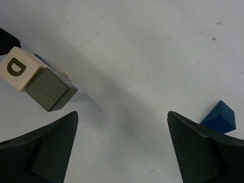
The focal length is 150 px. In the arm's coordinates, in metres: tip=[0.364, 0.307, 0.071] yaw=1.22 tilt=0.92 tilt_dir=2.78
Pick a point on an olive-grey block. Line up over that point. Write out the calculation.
Olive-grey block: pixel (50, 89)
Where the gripper would land: (123, 107)
Offset right in the picture ≈ -0.064 m
Offset up in the picture ≈ 0.021 m
Picture right, in the arm's axes = (cos(yaw), sin(yaw)) = (cos(1.22), sin(1.22)) = (0.344, 0.939)
Picture up, in the arm's axes = (-sin(yaw), cos(yaw)) = (-0.939, 0.344)
Move = offset right × picture right + offset up × picture up = -0.064 × (0.344, 0.939) + 0.021 × (-0.939, 0.344) = (-0.042, -0.053) m
Goal = tip + move = (0.364, 0.307) + (-0.042, -0.053) = (0.322, 0.254) m
Distance to move = √((-0.042)² + (-0.053)²) = 0.068 m
Lined up to begin with (within 0.02 m)? 0.068 ≥ 0.02, so no
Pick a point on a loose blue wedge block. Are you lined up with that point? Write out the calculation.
Loose blue wedge block: pixel (219, 116)
Where the gripper would land: (123, 107)
Offset right in the picture ≈ 0.135 m
Offset up in the picture ≈ -0.012 m
Picture right, in the arm's axes = (cos(yaw), sin(yaw)) = (cos(1.22), sin(1.22)) = (0.344, 0.939)
Picture up, in the arm's axes = (-sin(yaw), cos(yaw)) = (-0.939, 0.344)
Move = offset right × picture right + offset up × picture up = 0.135 × (0.344, 0.939) + (-0.012) × (-0.939, 0.344) = (0.058, 0.123) m
Goal = tip + move = (0.364, 0.307) + (0.058, 0.123) = (0.422, 0.430) m
Distance to move = √(0.058² + 0.123²) = 0.136 m
Lined up (within 0.02 m)? 0.136 ≥ 0.02, so no
